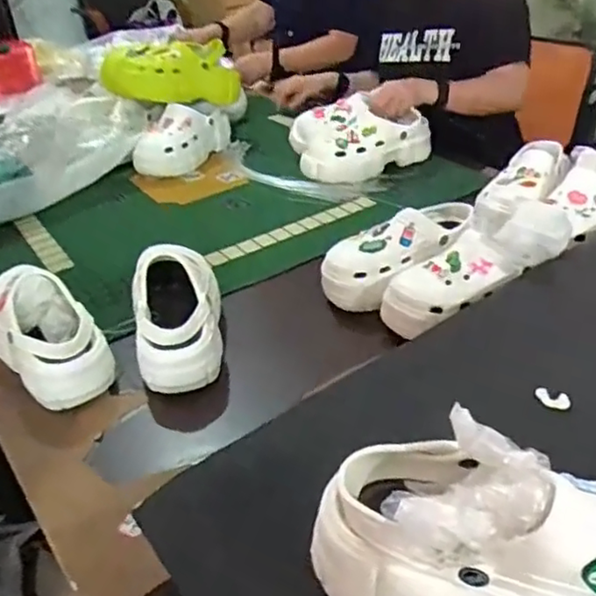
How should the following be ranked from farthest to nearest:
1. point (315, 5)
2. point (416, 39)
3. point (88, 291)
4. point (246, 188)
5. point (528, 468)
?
point (315, 5), point (416, 39), point (246, 188), point (88, 291), point (528, 468)

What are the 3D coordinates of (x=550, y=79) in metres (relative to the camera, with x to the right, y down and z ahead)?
(0.613, -0.530, 1.527)

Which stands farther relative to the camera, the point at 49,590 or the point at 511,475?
the point at 49,590

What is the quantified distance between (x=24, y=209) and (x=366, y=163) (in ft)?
2.06

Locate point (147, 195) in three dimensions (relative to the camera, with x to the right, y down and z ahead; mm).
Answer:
(-286, -195, 1201)

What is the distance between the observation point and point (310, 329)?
1060 millimetres

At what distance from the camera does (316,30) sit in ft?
6.08

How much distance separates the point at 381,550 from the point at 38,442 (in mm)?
464

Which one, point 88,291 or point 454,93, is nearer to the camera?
point 88,291

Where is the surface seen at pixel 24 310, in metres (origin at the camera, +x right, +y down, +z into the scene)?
(-0.323, 0.015, 0.744)

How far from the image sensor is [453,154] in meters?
1.32

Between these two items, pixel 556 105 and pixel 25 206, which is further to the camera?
pixel 556 105

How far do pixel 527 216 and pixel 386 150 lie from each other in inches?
18.09

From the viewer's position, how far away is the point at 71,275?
1.00 m

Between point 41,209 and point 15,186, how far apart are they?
0.199 ft

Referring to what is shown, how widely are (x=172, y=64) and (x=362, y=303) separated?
2.381 feet

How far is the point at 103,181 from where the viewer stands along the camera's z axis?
3.932 feet

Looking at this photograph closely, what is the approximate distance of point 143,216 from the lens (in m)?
1.15

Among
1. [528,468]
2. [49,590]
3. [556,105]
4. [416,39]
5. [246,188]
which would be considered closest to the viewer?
[528,468]

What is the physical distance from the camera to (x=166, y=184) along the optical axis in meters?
1.24

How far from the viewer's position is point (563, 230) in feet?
2.46

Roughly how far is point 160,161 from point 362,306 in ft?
1.93

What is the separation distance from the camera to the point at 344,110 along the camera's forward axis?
1244 mm
